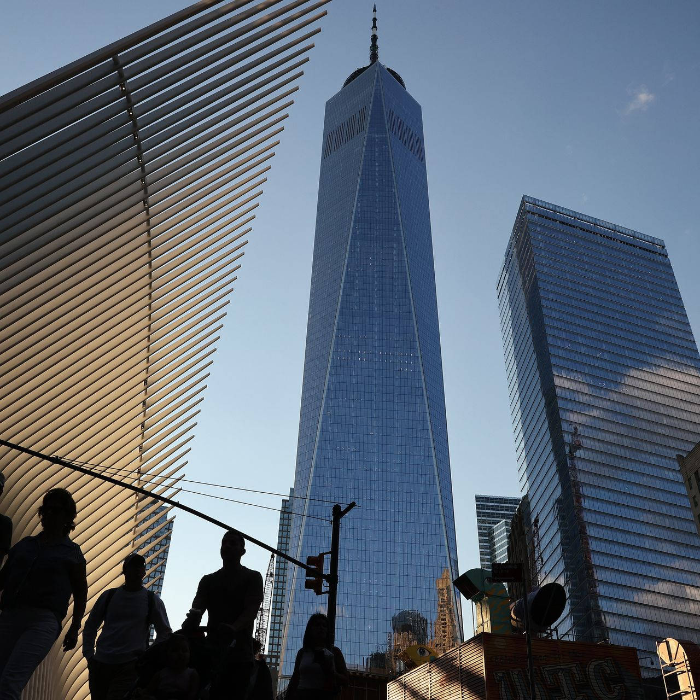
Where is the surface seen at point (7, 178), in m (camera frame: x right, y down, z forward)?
(-6.98, -3.51, 14.15)

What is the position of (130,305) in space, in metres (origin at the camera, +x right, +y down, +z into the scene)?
(-6.21, -1.25, 19.64)

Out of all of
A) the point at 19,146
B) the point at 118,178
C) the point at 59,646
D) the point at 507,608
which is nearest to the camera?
the point at 19,146

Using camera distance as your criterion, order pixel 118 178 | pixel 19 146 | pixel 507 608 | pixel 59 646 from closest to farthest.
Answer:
pixel 19 146, pixel 118 178, pixel 59 646, pixel 507 608

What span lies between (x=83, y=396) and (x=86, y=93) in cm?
845

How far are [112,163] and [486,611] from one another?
23212 mm

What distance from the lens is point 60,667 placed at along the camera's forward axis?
20.1m

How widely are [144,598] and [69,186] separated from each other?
11.1 m

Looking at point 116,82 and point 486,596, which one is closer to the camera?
point 116,82

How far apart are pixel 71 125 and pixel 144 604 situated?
1164 cm

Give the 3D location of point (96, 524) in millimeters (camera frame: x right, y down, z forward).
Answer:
(-7665, 5267, 20953)

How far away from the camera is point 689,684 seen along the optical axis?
2842cm

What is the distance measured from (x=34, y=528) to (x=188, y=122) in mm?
11649

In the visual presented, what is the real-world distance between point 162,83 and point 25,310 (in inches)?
241

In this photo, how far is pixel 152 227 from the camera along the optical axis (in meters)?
18.9

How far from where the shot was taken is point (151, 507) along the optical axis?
898 inches

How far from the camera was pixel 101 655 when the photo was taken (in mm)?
6836

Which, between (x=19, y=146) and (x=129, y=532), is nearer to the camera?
(x=19, y=146)

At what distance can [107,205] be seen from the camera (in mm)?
16672

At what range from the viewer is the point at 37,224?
49.7 feet

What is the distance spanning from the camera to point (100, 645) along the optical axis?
695 cm

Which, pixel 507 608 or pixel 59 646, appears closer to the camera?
pixel 59 646

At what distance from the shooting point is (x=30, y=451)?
1275 cm
